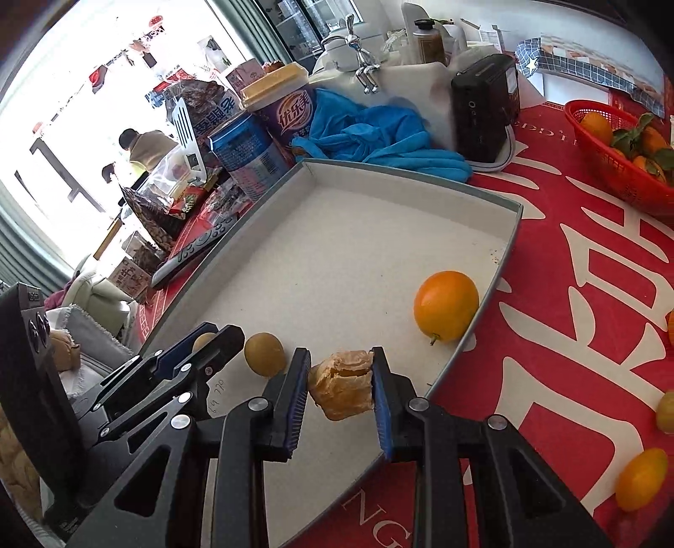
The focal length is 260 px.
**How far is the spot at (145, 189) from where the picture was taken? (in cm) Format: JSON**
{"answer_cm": 41.2}

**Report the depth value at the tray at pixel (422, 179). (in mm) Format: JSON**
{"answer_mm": 163}

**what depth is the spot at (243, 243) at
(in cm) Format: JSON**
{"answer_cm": 23.0}

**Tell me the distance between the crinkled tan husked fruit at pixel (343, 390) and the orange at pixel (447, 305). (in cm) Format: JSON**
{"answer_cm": 6.1}

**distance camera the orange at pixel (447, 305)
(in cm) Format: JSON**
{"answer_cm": 11.5}

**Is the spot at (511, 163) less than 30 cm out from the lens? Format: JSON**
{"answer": true}

